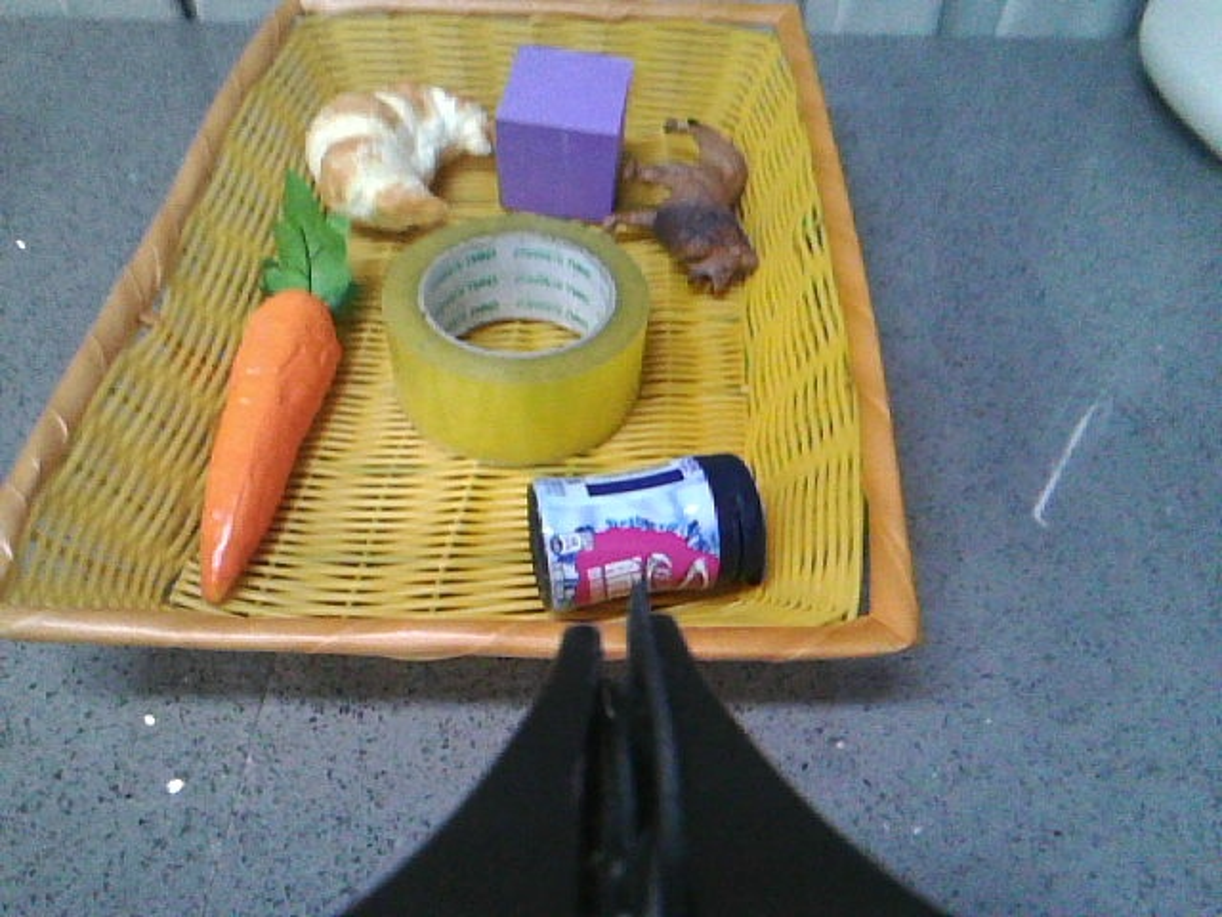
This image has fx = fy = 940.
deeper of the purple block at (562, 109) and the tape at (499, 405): The purple block.
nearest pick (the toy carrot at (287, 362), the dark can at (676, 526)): The dark can.
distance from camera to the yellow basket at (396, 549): 36.0 centimetres.
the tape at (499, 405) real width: 10.2 centimetres.
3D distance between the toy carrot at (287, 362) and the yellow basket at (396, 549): 9.0 centimetres.
